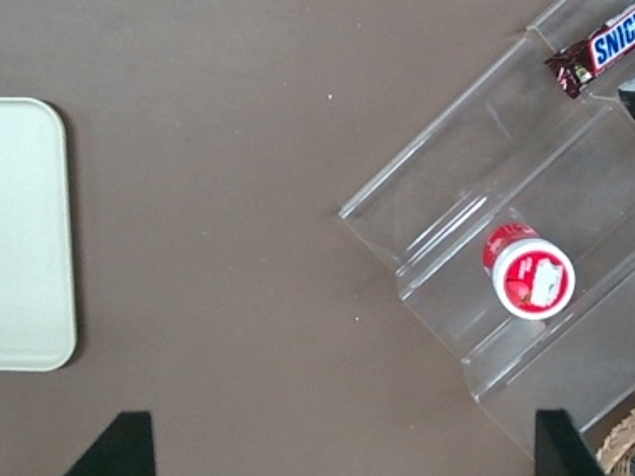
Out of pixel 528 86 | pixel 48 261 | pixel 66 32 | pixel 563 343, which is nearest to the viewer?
pixel 563 343

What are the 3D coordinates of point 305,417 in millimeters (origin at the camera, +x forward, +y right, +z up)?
(663, -10, -172)

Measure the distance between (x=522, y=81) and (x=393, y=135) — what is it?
4.88 inches

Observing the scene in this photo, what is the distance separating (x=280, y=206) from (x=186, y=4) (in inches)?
7.75

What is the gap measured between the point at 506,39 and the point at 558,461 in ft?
1.66

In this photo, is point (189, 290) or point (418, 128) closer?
point (418, 128)

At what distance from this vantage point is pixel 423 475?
0.66 metres

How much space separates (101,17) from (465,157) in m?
0.34

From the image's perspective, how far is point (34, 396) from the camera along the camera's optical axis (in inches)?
27.40

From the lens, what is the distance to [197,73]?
0.60m

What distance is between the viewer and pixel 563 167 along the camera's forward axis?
572 millimetres

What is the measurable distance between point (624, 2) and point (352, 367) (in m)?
0.41

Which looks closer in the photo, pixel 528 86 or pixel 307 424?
pixel 528 86

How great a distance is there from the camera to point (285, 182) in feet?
2.02

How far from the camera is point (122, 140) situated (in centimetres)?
62.6

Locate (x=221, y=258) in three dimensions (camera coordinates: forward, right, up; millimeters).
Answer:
(638, -88, -18)

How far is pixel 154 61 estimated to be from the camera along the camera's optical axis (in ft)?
1.99

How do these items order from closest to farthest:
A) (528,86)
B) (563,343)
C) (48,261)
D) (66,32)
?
(563,343) < (528,86) < (66,32) < (48,261)

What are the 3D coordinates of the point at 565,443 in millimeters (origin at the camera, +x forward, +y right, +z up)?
(120, 45, -37)

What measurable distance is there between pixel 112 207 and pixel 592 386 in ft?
1.48

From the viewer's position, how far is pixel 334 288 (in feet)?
2.07

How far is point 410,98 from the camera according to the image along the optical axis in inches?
22.99
